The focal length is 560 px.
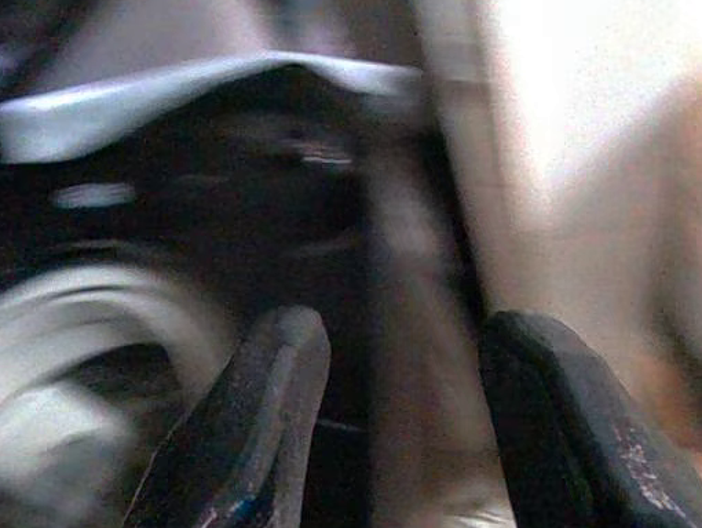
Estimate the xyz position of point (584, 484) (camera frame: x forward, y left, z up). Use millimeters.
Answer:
(62, -26, -25)

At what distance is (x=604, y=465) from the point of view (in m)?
0.060

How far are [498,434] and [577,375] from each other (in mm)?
27

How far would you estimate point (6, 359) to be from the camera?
53.4cm

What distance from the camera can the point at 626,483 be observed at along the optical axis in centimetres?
5.8

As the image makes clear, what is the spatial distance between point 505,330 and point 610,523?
38 mm

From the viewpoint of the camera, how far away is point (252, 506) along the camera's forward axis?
59mm

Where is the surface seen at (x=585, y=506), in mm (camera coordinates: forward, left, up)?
(61, -26, -27)

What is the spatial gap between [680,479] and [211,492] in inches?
1.98

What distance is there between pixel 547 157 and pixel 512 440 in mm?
478

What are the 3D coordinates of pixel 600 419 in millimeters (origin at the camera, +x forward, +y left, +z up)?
(66, -30, -18)

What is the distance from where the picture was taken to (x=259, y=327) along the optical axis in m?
0.091

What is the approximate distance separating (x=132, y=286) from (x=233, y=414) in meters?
0.488

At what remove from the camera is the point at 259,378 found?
7.4 cm

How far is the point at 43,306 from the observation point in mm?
527

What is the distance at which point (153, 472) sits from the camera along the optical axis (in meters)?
0.064

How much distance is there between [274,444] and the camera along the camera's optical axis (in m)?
0.065
